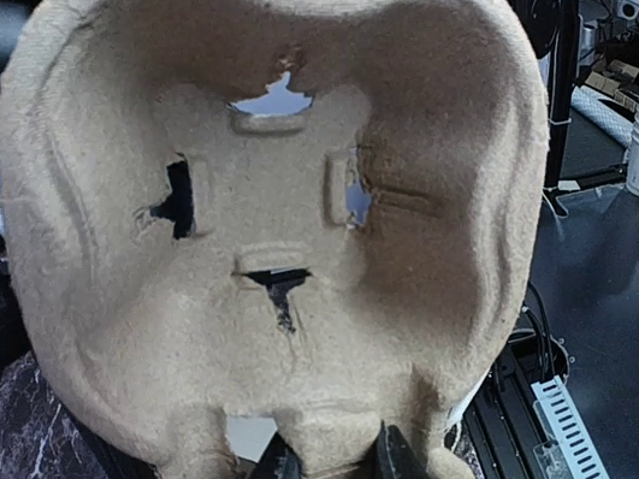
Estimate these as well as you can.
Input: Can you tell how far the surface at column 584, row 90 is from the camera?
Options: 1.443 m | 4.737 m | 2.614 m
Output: 2.614 m
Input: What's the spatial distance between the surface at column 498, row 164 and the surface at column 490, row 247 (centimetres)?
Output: 1.8 cm.
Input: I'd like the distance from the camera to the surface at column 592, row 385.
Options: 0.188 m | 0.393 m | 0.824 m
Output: 0.393 m
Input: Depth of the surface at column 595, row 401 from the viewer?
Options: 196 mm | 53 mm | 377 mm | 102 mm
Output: 377 mm
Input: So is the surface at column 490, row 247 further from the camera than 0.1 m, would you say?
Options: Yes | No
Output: No
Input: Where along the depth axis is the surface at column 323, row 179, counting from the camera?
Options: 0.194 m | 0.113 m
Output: 0.113 m
